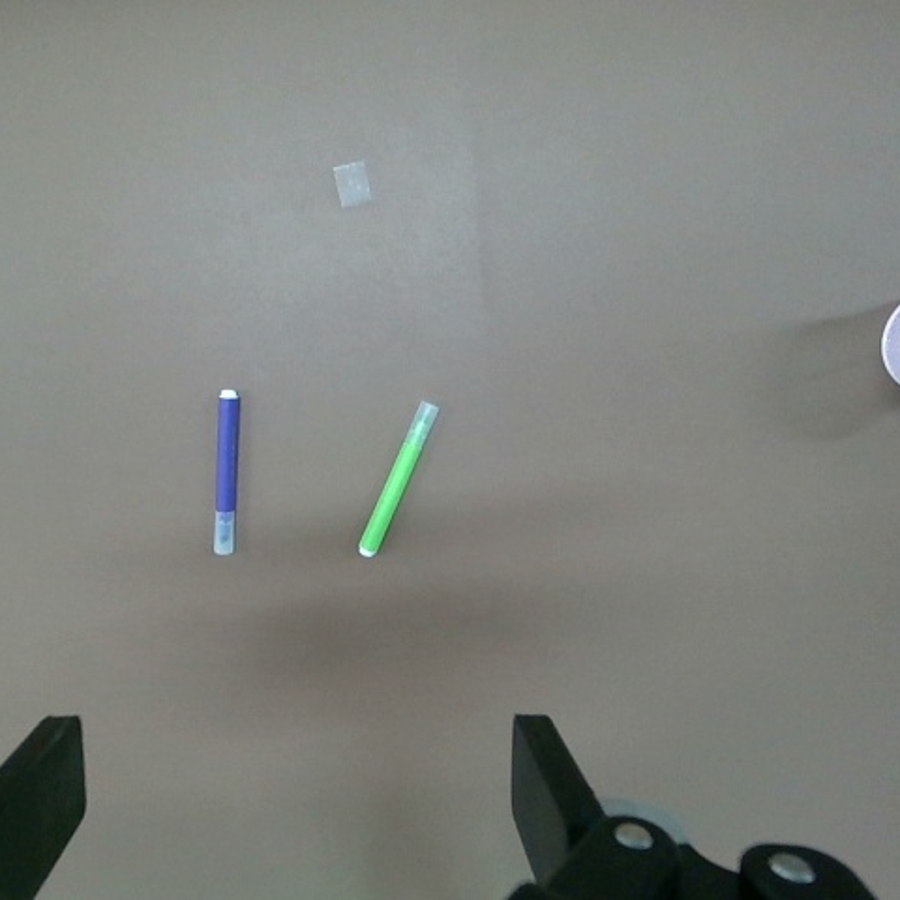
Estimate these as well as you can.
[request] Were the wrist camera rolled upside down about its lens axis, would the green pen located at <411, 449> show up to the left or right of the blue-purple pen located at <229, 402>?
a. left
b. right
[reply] a. left
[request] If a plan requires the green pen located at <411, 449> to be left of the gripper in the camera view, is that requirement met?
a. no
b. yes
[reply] a. no
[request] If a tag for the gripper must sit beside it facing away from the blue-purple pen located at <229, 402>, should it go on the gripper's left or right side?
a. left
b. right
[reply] b. right
